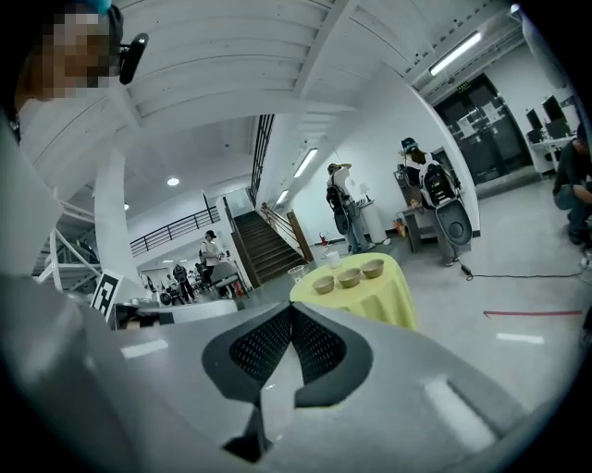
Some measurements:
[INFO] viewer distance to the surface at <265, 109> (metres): 1.4
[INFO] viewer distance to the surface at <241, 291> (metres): 2.7
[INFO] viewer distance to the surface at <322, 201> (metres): 4.2
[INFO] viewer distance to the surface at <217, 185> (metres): 6.8
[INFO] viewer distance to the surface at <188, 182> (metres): 5.8
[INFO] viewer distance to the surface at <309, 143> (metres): 3.0
